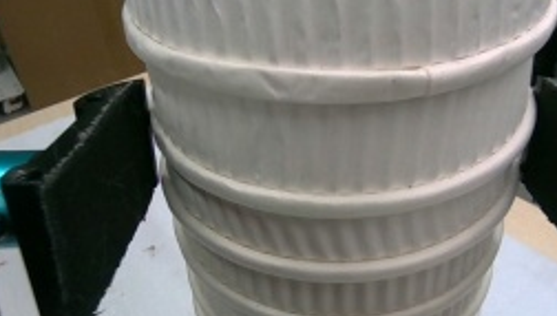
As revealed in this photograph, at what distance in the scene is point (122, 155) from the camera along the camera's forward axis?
9.3 cm

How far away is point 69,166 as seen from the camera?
76 mm

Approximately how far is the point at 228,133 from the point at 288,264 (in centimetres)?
2.2

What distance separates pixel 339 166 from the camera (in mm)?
62

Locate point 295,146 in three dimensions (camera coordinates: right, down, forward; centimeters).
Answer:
(0.2, -0.1, 6.1)

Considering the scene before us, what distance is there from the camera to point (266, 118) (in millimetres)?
60

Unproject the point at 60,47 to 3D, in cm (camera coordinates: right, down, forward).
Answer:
(-85.8, -43.8, 191.0)

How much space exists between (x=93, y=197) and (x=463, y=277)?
0.064m

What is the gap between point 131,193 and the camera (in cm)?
9.7

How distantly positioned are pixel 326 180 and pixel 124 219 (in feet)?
0.159

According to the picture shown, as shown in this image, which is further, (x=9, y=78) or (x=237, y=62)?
(x=9, y=78)

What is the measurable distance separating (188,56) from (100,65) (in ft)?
6.990

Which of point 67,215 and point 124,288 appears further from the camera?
point 124,288

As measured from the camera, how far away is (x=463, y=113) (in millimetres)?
61

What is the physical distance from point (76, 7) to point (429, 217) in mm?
2046

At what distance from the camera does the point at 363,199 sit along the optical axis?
6.4 centimetres

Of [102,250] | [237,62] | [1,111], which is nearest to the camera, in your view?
[237,62]

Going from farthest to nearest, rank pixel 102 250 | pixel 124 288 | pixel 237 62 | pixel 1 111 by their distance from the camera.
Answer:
pixel 1 111 > pixel 124 288 > pixel 102 250 > pixel 237 62

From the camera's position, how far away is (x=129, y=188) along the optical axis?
9.6 centimetres

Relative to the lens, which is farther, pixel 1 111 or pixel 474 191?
pixel 1 111

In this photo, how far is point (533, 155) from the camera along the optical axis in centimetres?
10.0

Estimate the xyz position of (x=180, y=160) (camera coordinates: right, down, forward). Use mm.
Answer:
(-15, 0, 73)

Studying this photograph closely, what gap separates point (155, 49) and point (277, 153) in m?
0.021
